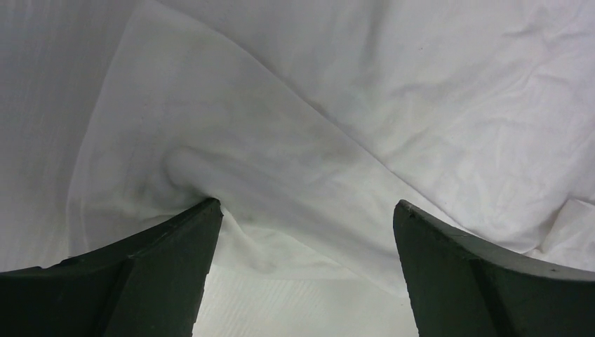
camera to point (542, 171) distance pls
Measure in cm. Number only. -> 28.4
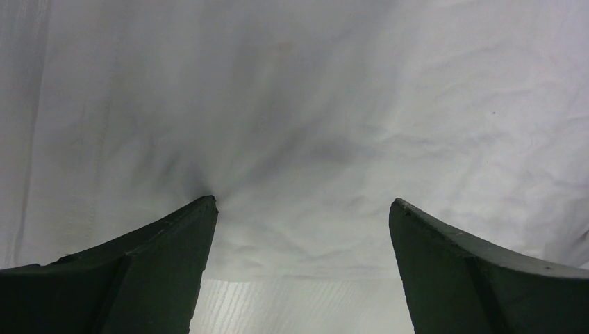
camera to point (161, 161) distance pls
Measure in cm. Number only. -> 13.6
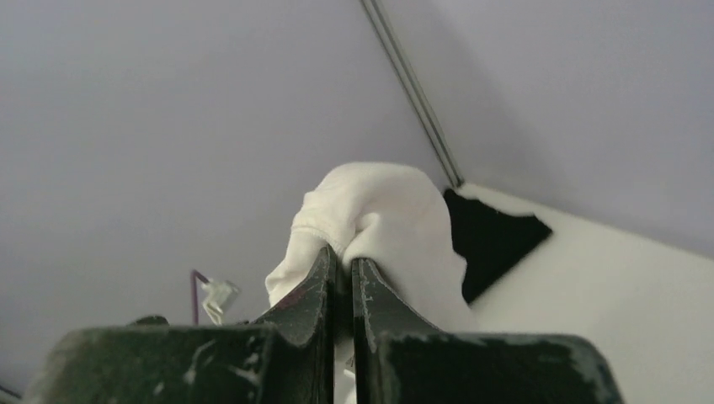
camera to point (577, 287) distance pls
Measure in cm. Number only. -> 60.6
